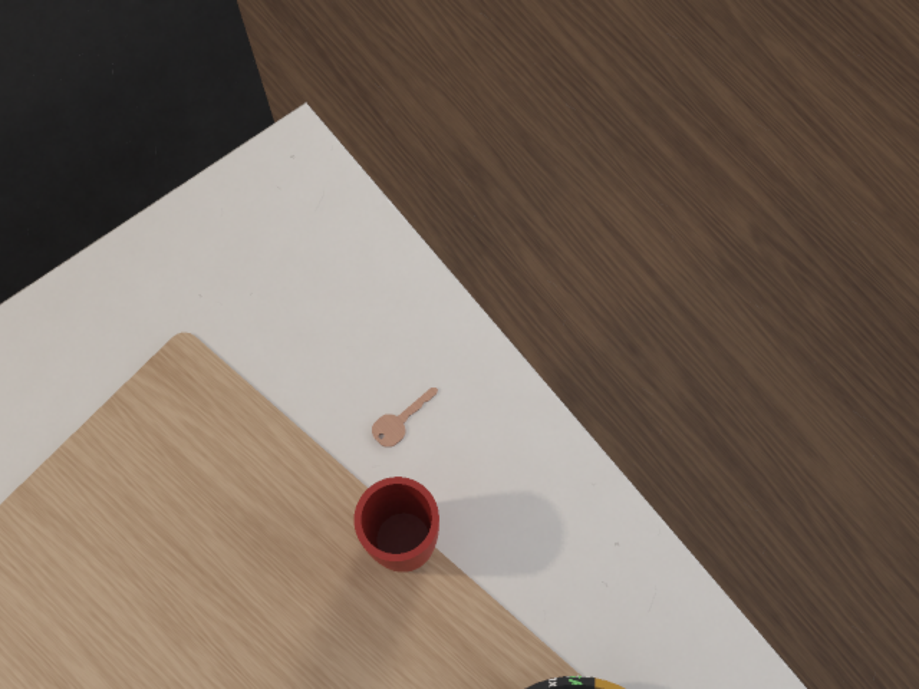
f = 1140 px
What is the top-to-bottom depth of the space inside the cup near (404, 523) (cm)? ~7.1 cm
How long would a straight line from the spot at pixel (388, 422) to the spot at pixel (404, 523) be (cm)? ~6.8 cm
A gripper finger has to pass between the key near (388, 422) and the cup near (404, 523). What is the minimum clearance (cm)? ~4.2 cm
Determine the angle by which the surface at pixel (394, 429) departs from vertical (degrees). ~89 deg
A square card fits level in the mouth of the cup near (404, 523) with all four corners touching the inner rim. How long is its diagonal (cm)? ~4.1 cm
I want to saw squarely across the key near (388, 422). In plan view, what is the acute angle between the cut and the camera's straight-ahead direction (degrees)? ~42 deg
